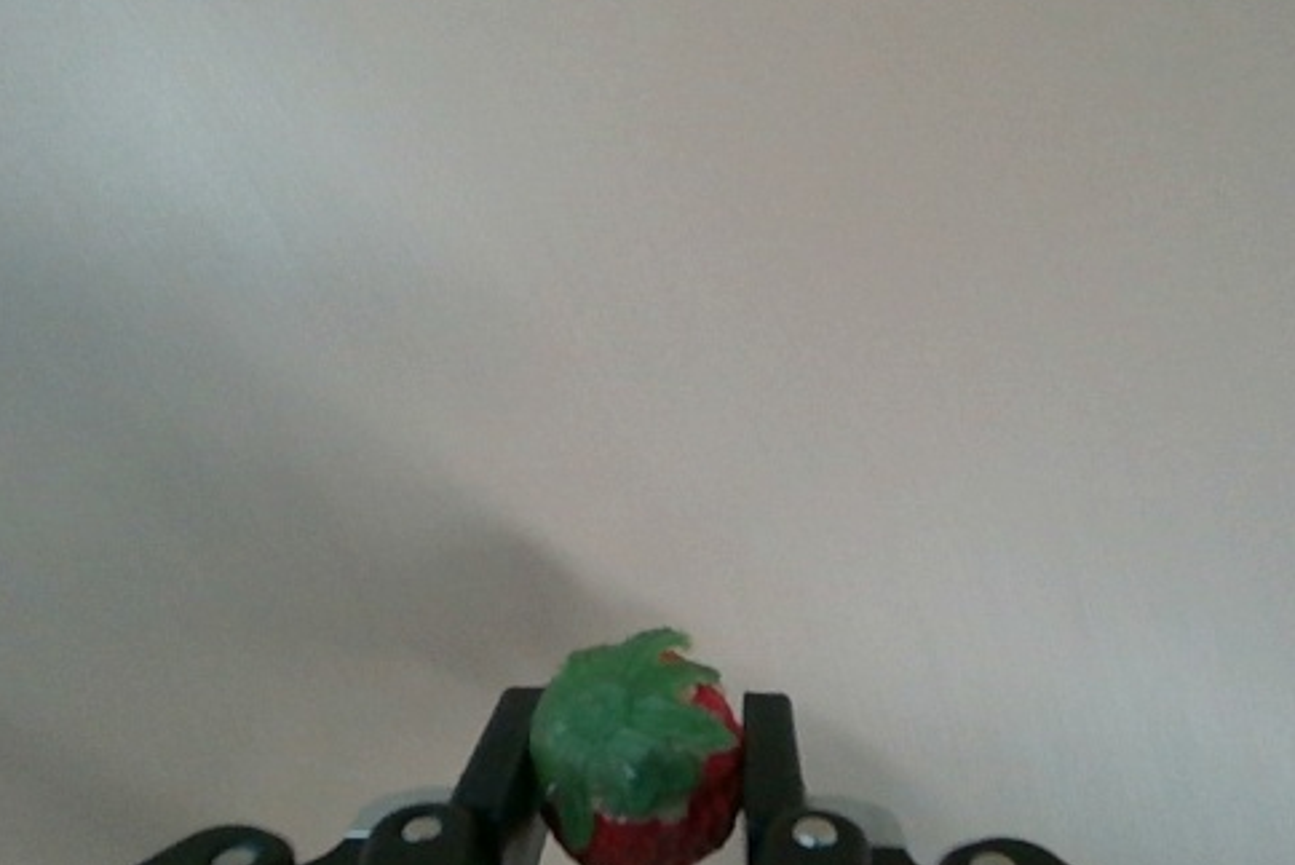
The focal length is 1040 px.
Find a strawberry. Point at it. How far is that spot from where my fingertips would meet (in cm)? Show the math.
Where the fingertips would meet: at (644, 792), depth ≈ 16.4 cm
Strawberry: at (638, 772), depth ≈ 12.7 cm
Forward = object depth - fingertip depth = 12.7 - 16.4 = -3.7 cm
Right of the fingertips ≈ 0.2 cm
Down from the fingertips ≈ -1.6 cm
Straight-line distance = sqrt(forward^2 + right^2 + down^2) = sqrt((-3.7)^2 + 0.2^2 + (-1.6)^2) = 4.0 cm
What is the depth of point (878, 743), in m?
0.209
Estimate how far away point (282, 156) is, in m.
0.212
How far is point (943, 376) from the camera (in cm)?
21.6
